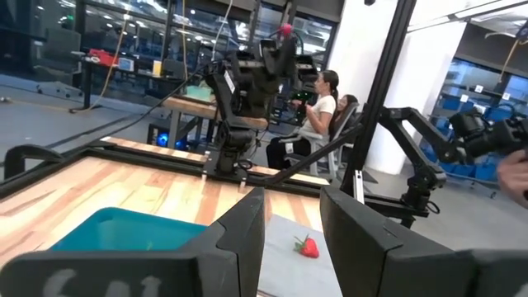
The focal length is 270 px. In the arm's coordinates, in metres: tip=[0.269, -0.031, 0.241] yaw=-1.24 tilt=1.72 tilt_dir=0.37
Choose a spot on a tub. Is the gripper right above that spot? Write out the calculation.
Tub: pixel (124, 229)
Spot straight below the gripper: below the image
Error right in the image ≈ -0.183 m
Error up in the image ≈ 0.259 m
Image right, in the arm's axes = (cos(yaw), sin(yaw)) = (cos(-1.24), sin(-1.24)) = (0.325, -0.946)
Image up, in the arm's axes = (-sin(yaw), cos(yaw)) = (0.946, 0.325)
Move = error right · image right + error up · image up = -0.183 · (0.325, -0.946) + 0.259 · (0.946, 0.325) = (0.186, 0.257) m
Target = tip + move = (0.269, -0.031) + (0.186, 0.257) = (0.455, 0.226) m
Length of the move = √(0.186² + 0.257²) = 0.317 m
Lined up (within 0.02 m)? 0.317 ≥ 0.02, so no
